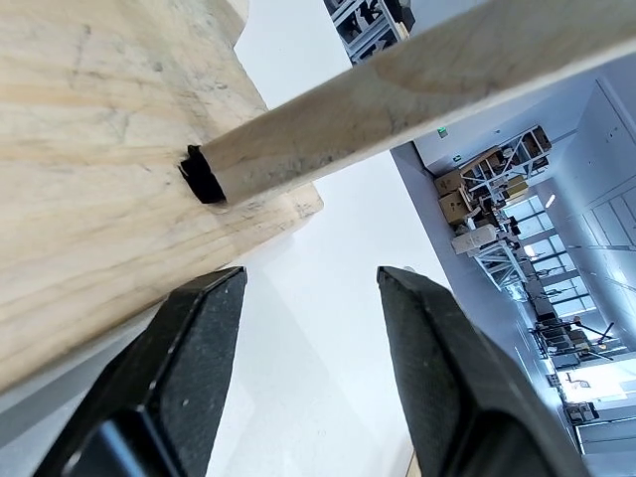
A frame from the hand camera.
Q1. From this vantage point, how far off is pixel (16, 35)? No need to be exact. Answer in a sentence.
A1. Relative to the camera, pixel (16, 35) sits at a depth of 6 centimeters.

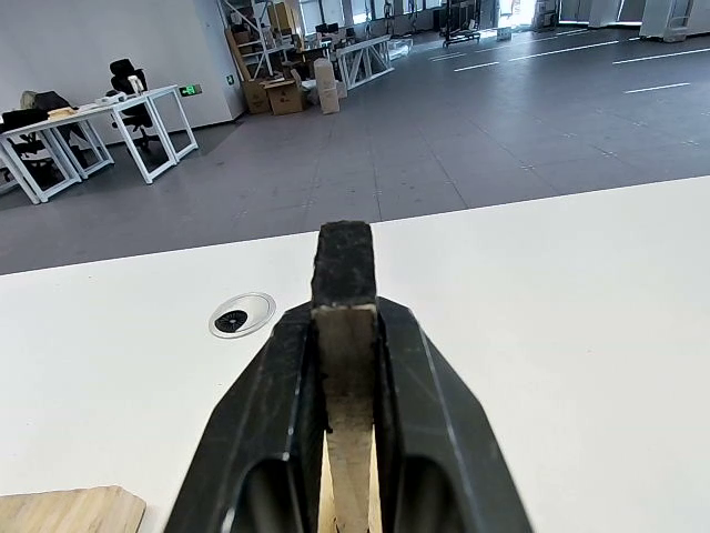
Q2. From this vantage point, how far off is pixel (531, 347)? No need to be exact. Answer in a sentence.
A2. Relative to the camera, pixel (531, 347) sits at a depth of 22 centimeters.

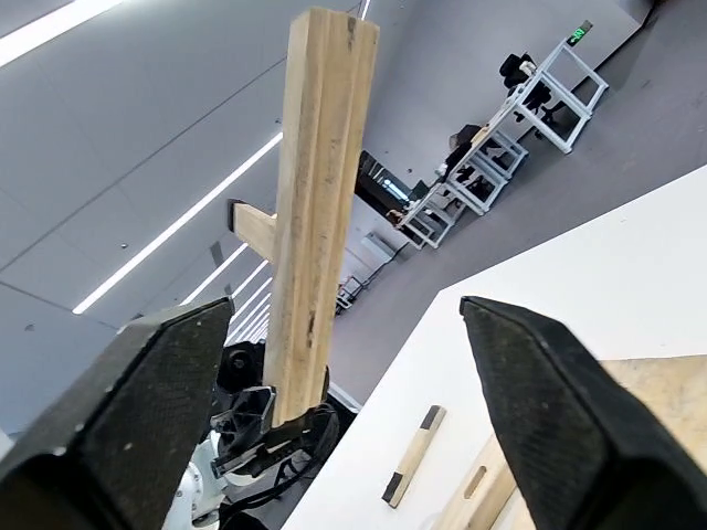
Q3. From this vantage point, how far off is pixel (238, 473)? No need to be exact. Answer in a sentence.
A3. Relative to the camera, pixel (238, 473) sits at a depth of 25 centimeters.

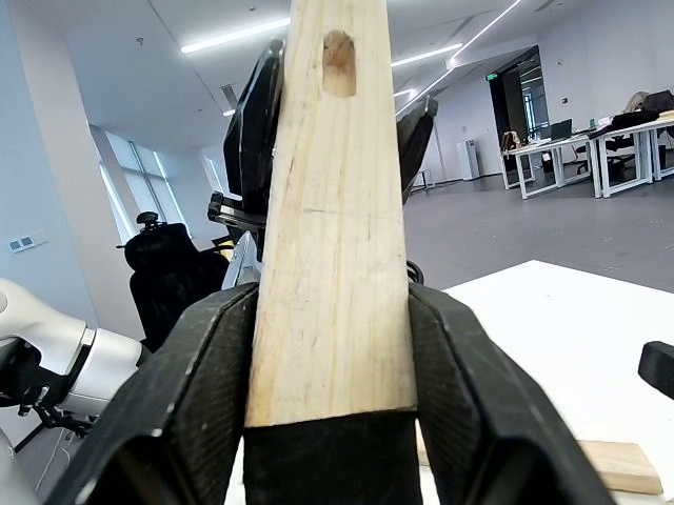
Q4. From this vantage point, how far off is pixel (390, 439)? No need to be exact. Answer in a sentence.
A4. Relative to the camera, pixel (390, 439) sits at a depth of 7 centimeters.

